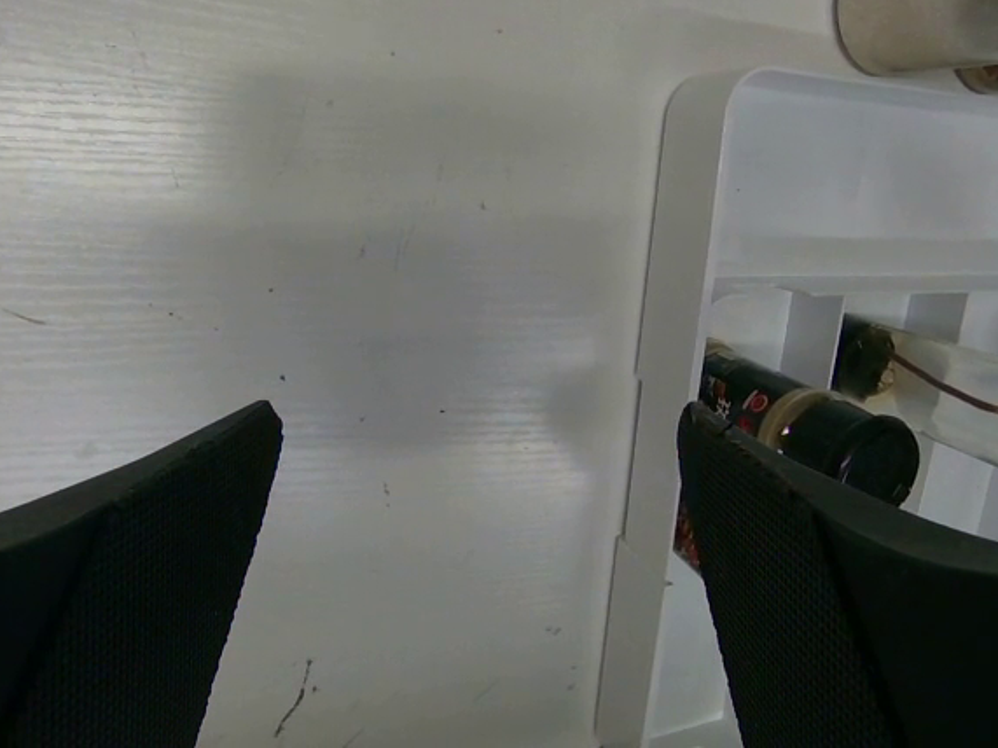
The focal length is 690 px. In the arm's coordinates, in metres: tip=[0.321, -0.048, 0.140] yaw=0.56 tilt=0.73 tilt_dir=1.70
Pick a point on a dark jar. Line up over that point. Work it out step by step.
Dark jar: at (817, 423)
Where the gripper would land: (370, 306)
Error right in the image ≈ 0.139 m
Error up in the image ≈ -0.034 m
Image right, in the arm's axes = (cos(yaw), sin(yaw)) = (cos(0.56), sin(0.56)) = (0.847, 0.531)
Image up, in the arm's axes = (-sin(yaw), cos(yaw)) = (-0.531, 0.847)
Move = error right · image right + error up · image up = 0.139 · (0.847, 0.531) + (-0.034) · (-0.531, 0.847) = (0.136, 0.045) m
New position = tip + move = (0.321, -0.048) + (0.136, 0.045) = (0.457, -0.003) m
Distance to move = √(0.136² + 0.045²) = 0.143 m
Lined up before the move (within 0.02 m)? 0.143 ≥ 0.02, so no
